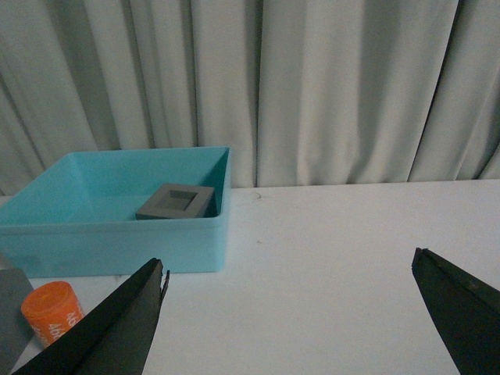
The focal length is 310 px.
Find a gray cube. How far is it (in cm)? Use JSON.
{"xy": [174, 201], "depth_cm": 48.7}
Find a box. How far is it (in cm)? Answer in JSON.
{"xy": [56, 216], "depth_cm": 54.0}
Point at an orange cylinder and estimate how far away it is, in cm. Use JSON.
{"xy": [51, 308], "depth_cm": 30.5}
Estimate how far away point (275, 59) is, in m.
0.50
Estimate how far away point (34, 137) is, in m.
0.59
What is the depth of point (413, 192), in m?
0.62
